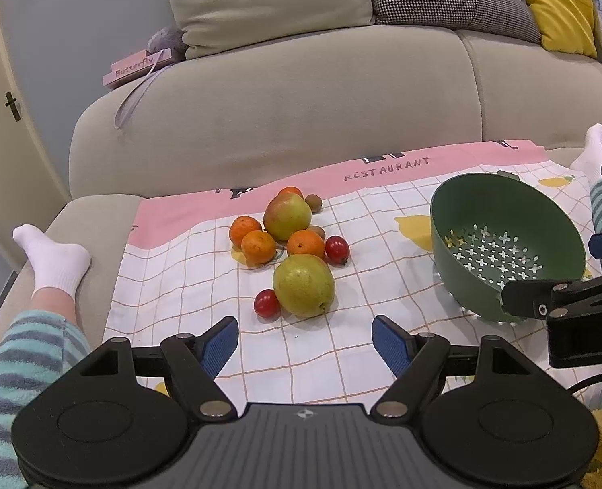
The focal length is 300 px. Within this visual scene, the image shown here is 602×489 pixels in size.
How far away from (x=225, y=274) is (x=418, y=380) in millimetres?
352

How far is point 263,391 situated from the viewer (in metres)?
0.269

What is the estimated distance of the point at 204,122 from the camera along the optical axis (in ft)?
1.756

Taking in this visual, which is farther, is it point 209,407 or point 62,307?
point 62,307

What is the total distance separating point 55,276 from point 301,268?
0.370m

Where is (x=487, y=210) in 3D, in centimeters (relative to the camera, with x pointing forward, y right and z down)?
(34.7, 25.2, -4.7)

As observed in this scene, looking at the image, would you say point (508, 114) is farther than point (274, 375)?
Yes

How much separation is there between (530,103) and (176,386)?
0.849 meters

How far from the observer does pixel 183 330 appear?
1.132 ft

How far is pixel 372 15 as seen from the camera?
52.8 cm

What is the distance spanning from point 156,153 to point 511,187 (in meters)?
0.634

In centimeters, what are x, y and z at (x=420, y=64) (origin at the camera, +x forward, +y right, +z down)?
(50.8, 24.9, -37.8)

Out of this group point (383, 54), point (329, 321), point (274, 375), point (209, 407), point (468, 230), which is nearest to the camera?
point (209, 407)

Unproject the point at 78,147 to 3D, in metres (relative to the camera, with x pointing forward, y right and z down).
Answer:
(0.539, -0.529, -0.232)

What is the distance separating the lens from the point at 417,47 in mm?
499

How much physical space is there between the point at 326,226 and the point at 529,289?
1.083 feet

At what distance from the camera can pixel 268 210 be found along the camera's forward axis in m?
0.407

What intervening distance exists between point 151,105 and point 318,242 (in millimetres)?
467

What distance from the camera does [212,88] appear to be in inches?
20.32

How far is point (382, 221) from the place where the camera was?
0.407 metres

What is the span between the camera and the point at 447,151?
20.90 inches

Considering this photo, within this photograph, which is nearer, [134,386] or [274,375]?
[134,386]

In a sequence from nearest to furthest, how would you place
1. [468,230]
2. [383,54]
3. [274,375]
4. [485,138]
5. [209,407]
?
[209,407] < [274,375] < [468,230] < [383,54] < [485,138]
